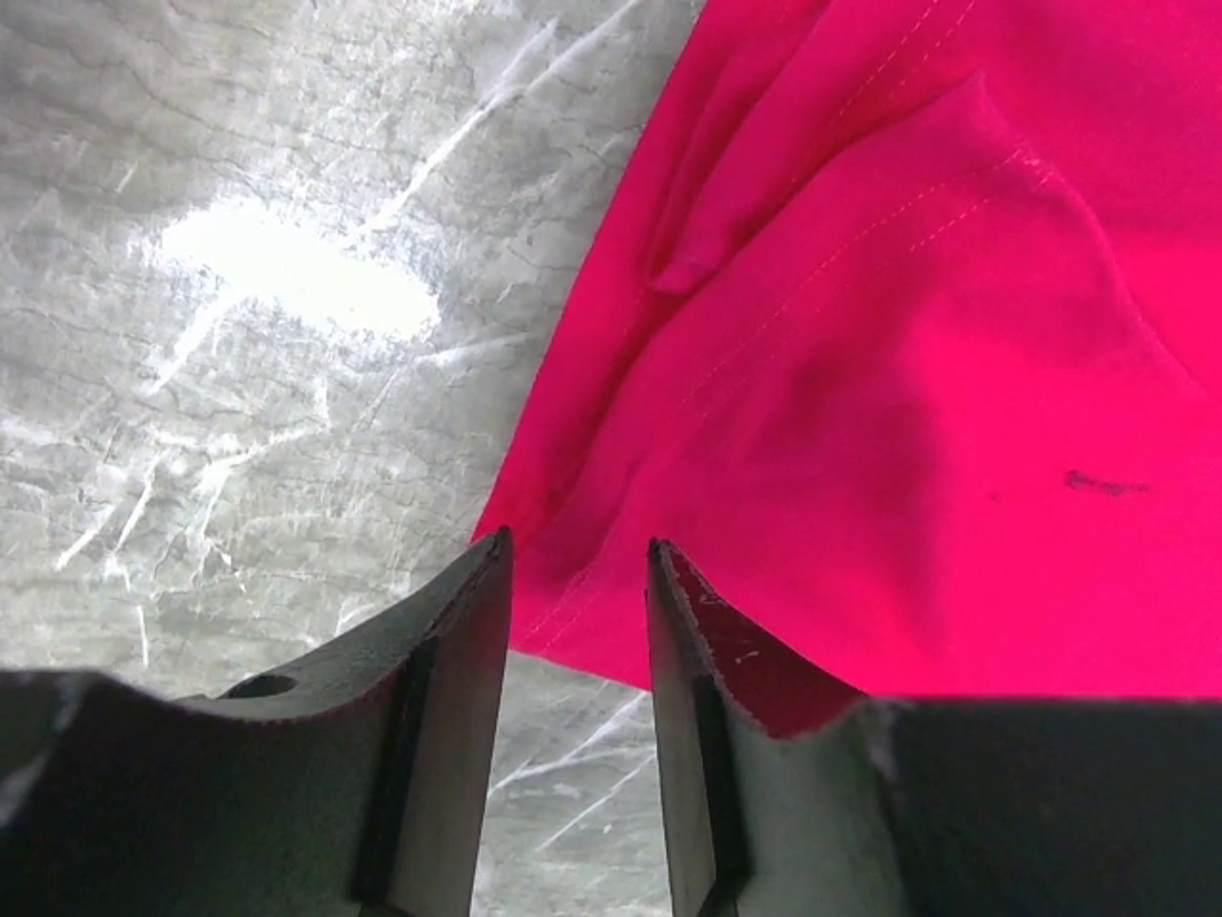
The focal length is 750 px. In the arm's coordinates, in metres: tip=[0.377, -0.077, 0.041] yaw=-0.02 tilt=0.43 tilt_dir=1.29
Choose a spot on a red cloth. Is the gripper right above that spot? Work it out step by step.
Red cloth: at (884, 354)
Going straight down, the gripper lands at: (570, 491)
Error right in the image ≈ 0.067 m
Error up in the image ≈ 0.033 m
Image right, in the arm's axes = (cos(yaw), sin(yaw)) = (cos(-0.02), sin(-0.02)) = (1.000, -0.020)
Image up, in the arm's axes = (-sin(yaw), cos(yaw)) = (0.020, 1.000)
Move = error right · image right + error up · image up = 0.067 · (1.000, -0.020) + 0.033 · (0.020, 1.000) = (0.068, 0.032) m
Target = tip + move = (0.377, -0.077) + (0.068, 0.032) = (0.445, -0.045) m
Distance to move = √(0.068² + 0.032²) = 0.075 m
Lined up (within 0.02 m)? 0.075 ≥ 0.02, so no
